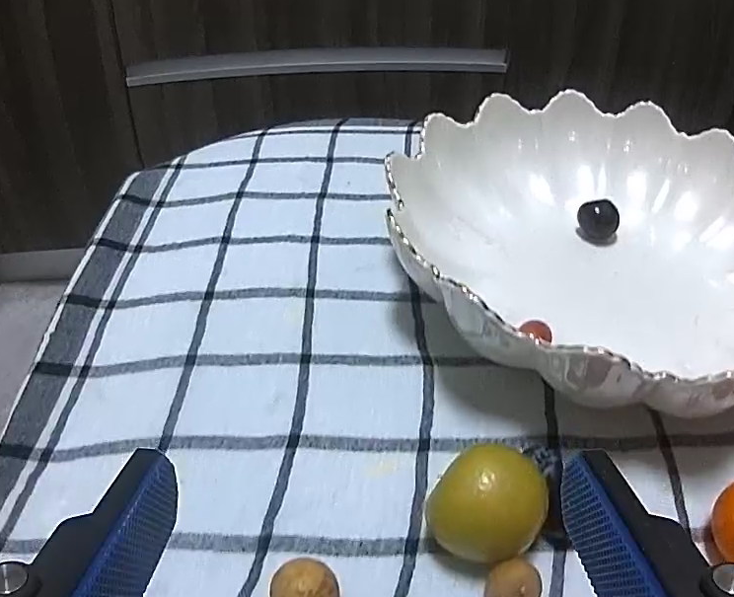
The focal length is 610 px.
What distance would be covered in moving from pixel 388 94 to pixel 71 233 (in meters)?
0.620

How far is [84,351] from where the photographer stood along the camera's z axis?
12.12 inches

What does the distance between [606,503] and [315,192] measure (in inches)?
14.36

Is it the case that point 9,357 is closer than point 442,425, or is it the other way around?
point 442,425

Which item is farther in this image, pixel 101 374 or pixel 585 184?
pixel 585 184

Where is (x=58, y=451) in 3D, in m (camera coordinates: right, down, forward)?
(-0.149, 0.074, 0.261)

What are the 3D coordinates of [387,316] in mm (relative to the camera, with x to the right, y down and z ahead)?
(11, 10, 337)

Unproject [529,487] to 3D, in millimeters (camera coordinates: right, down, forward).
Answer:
(59, 69, 208)

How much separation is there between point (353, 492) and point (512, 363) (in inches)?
3.58

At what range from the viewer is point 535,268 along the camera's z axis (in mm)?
360

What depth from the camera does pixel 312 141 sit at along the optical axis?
492 mm

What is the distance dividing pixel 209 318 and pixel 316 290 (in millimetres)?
64

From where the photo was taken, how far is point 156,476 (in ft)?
0.335

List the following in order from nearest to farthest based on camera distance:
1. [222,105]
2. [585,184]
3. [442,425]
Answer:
1. [442,425]
2. [585,184]
3. [222,105]

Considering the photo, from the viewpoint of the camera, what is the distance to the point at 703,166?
383mm

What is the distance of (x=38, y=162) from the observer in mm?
915

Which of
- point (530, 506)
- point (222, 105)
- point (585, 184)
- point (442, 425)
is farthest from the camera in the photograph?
point (222, 105)

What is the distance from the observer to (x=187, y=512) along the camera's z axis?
0.241m

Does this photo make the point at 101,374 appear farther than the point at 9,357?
No

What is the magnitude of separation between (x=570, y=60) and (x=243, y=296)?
0.729m

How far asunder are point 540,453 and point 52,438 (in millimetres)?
231

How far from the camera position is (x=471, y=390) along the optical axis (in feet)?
0.973

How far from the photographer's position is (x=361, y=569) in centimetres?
22.4
